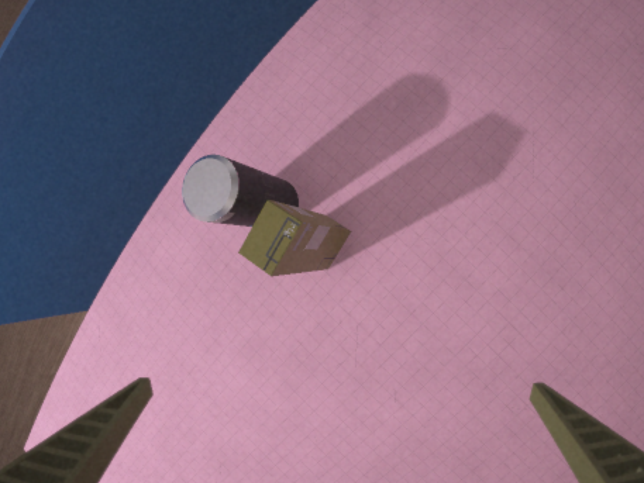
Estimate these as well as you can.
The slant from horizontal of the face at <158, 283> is 0°.
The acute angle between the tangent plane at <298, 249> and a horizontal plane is 90°.
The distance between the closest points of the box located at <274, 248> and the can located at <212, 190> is 2.6 centimeters.
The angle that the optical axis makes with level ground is 72°.
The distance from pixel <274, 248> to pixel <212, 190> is 7.0 centimeters.
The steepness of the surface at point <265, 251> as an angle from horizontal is 0°.
